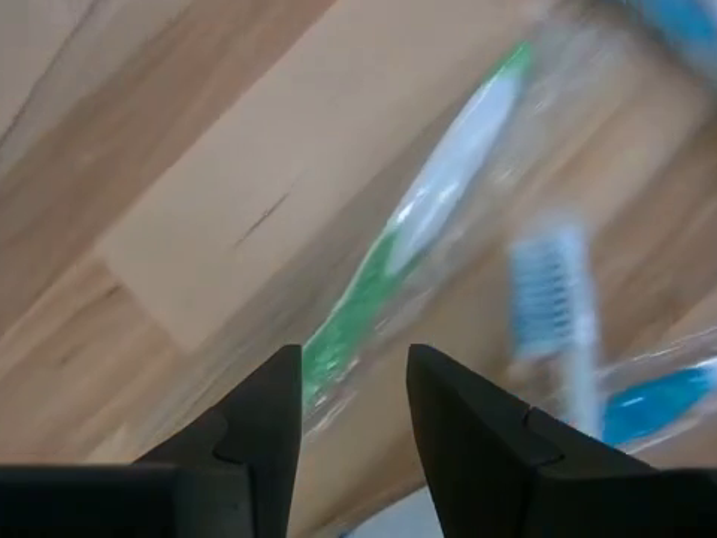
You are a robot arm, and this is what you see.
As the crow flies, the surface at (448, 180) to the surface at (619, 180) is 1.9 inches.
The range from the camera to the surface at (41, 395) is 5.2 inches.
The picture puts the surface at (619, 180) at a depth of 5.4 inches.
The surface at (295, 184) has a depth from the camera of 5.3 inches.
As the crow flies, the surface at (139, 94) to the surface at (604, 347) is 5.8 inches.
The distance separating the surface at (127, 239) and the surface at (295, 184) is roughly 2.0 inches.
